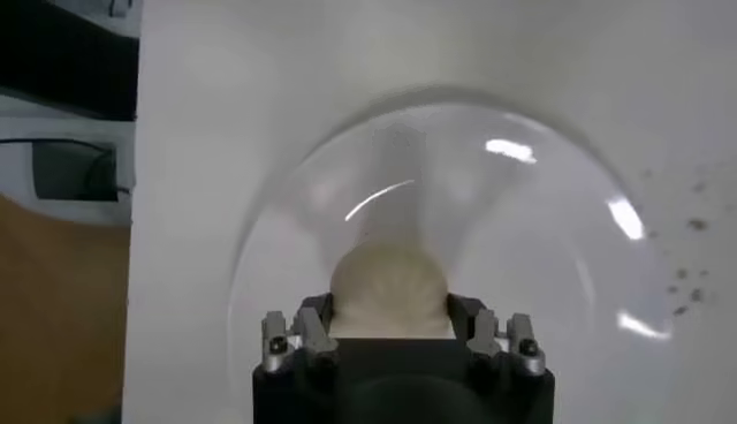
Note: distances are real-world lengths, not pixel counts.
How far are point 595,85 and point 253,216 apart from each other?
28.5cm

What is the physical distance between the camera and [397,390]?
13.1 cm

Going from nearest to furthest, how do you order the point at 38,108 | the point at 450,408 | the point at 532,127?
the point at 450,408 → the point at 532,127 → the point at 38,108

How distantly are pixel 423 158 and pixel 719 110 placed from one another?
0.243 m

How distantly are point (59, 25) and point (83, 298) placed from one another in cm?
58.8

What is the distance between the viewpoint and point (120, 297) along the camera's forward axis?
0.874 meters

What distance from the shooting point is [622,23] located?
296mm

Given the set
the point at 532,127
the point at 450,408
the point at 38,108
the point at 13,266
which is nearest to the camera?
the point at 450,408

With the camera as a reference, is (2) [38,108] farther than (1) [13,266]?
No

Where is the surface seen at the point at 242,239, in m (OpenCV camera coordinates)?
(-0.098, 0.019, 0.284)

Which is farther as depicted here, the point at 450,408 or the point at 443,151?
the point at 443,151

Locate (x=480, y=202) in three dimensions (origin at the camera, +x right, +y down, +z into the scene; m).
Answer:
(0.081, -0.009, 0.284)

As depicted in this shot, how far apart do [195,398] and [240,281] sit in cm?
10.0

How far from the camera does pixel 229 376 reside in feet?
0.874

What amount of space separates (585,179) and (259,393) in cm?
26.1

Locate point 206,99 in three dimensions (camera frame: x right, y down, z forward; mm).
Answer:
(-126, -86, 285)

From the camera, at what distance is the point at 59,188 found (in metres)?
0.773

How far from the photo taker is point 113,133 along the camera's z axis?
0.771m

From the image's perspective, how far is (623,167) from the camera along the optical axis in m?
0.295

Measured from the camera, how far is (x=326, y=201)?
0.271 metres

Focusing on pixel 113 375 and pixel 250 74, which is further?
pixel 113 375

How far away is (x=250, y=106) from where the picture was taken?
28.6 cm
